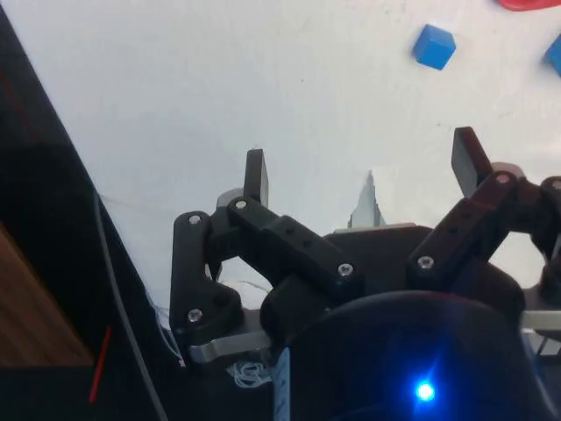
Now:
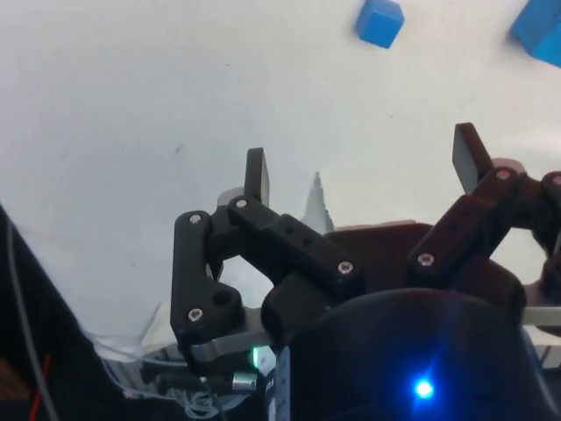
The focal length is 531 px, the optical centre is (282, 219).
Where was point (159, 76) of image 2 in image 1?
[244, 89]
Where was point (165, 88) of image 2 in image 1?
[248, 98]
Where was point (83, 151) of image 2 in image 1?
[174, 149]
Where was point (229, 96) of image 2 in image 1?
[301, 106]
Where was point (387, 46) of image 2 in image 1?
[440, 69]
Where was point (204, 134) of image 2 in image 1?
[277, 137]
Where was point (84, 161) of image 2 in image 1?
[174, 157]
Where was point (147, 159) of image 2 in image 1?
[226, 156]
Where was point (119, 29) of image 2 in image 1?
[217, 51]
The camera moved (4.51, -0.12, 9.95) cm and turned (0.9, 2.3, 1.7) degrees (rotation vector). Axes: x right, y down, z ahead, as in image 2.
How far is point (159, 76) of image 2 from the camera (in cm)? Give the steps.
In image 1: (244, 89)
Lens distortion: small
Corrected for the turn = (244, 89) rotated by (-0.9, -2.3, -1.7) degrees = (219, 99)
Shift in x = 219 - 159 = 60 px
Pixels from centre = 219 - 282 = -63 px
Depth = (focal length * move right - pixels from centre * move ahead) / shift = (531 * 4.51 - (-63) * 9.95) / 60 = (2394.81 - (-626.85)) / 60 = 3021.66 / 60 = 50.4 cm
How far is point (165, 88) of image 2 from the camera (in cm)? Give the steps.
In image 1: (248, 98)
Lens distortion: small
Corrected for the turn = (248, 98) rotated by (-0.9, -2.3, -1.7) degrees = (223, 108)
Shift in x = 223 - 165 = 58 px
Pixels from centre = 223 - 282 = -59 px
Depth = (focal length * move right - pixels from centre * move ahead) / shift = (531 * 4.51 - (-59) * 9.95) / 58 = (2394.81 - (-587.05)) / 58 = 2981.86 / 58 = 51.4 cm
